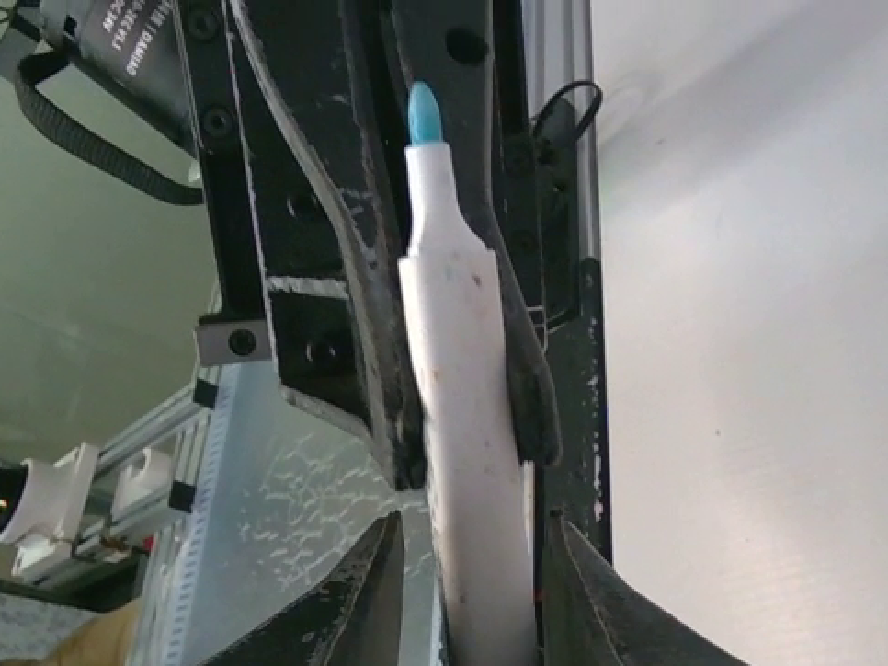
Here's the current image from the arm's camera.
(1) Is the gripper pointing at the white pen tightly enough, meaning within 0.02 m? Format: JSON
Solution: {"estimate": false}
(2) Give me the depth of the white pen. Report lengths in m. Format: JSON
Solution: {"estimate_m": 0.11}
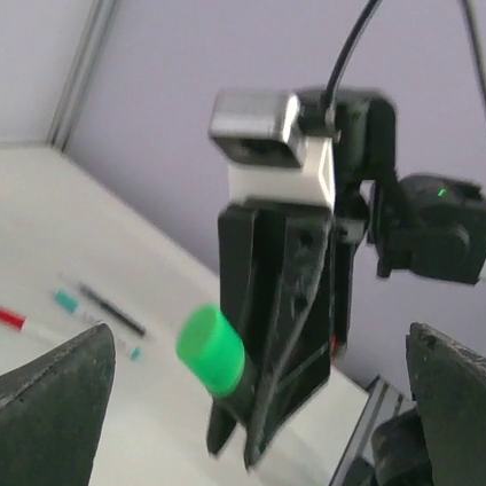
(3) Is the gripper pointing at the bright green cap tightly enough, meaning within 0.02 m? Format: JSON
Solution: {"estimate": false}
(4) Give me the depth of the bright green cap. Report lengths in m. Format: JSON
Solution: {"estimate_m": 0.19}
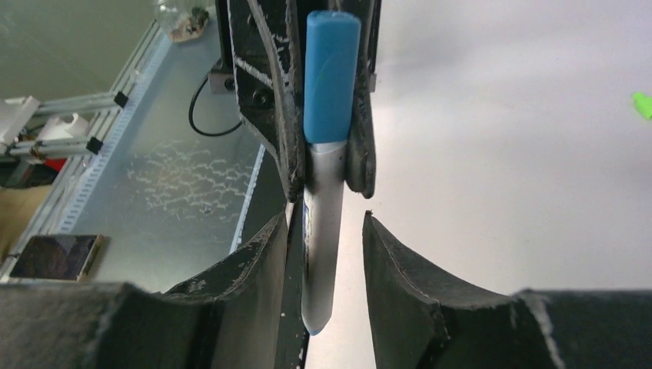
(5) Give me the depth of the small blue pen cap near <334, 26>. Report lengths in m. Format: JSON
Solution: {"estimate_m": 0.07}
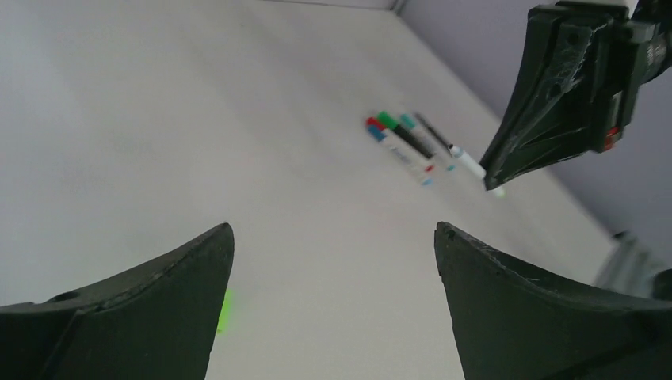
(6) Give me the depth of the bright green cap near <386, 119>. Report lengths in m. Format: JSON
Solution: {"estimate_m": 0.52}
